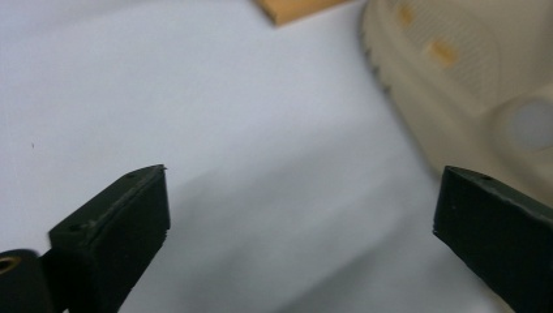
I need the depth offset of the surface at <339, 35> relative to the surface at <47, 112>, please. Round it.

0.03 metres

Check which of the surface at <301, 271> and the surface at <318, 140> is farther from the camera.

The surface at <318, 140>

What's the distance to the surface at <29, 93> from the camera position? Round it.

0.17 metres

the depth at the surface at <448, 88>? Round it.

0.13 metres

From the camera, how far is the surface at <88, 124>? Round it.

0.16 metres

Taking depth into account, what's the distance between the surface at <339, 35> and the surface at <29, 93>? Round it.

0.20 metres

